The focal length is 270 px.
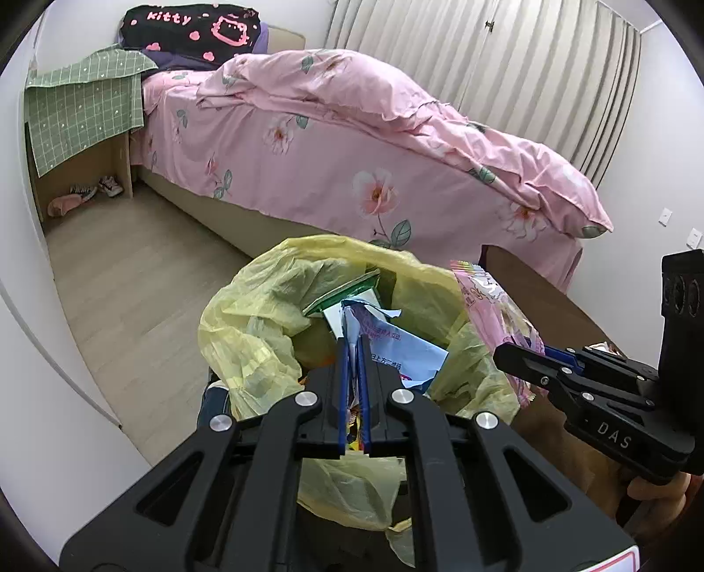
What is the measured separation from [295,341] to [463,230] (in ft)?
1.392

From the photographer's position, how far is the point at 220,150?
0.725 m

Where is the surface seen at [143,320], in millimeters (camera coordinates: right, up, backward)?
(-630, -122, -645)

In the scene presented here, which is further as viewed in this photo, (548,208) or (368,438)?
(548,208)

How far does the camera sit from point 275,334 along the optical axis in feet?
0.671

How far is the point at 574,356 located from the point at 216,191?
98.8cm

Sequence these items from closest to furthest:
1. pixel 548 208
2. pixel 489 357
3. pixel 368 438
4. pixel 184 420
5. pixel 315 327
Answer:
pixel 368 438 < pixel 489 357 < pixel 315 327 < pixel 548 208 < pixel 184 420

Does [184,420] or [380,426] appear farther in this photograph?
[184,420]

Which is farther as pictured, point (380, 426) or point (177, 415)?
point (177, 415)

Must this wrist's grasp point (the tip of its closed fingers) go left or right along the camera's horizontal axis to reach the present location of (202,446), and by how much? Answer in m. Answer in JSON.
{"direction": "left", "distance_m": 0.038}

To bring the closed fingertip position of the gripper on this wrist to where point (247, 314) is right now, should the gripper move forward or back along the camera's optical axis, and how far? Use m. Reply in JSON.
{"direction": "forward", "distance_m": 0.060}

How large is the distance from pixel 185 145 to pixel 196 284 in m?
0.537

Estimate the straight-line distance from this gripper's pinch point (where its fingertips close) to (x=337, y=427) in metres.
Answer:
0.062

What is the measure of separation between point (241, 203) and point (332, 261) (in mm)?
657

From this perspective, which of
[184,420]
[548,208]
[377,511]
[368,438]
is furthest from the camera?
[184,420]

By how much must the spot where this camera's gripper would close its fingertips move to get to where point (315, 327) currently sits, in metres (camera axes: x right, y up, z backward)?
(-0.032, -0.010, -0.127)

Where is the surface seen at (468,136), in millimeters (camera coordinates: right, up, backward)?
(252, 304, -470)

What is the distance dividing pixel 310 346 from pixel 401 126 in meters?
0.434

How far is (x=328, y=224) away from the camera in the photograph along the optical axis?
67.5cm

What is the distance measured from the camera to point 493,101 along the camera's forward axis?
1.583 metres

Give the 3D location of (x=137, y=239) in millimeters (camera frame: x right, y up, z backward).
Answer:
(-879, 174, -856)

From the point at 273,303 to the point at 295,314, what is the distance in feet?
0.106

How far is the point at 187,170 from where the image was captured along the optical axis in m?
0.844

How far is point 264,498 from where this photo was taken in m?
0.041

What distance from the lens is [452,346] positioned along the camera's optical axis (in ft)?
0.793

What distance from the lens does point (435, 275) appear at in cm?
25.4

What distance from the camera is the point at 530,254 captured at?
0.466m
